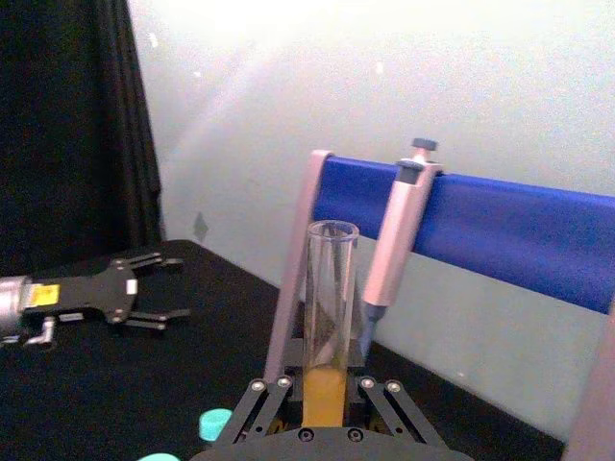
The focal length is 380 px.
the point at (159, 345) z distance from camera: 0.52 m
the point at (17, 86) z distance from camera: 0.79 m
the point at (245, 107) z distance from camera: 0.65 m
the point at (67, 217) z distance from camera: 0.91 m
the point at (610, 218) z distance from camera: 0.22 m
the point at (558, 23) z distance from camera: 0.31 m
